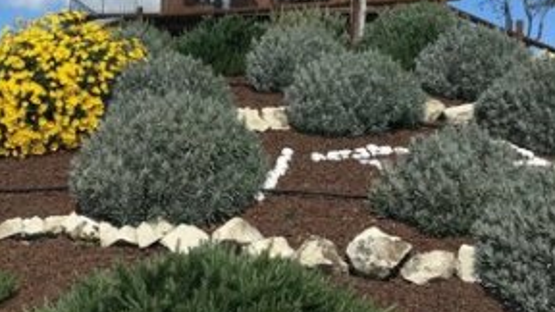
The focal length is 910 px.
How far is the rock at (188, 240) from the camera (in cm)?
591.4
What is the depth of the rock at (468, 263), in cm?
539.8
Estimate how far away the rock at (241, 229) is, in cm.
585.9
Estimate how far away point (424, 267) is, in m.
5.391
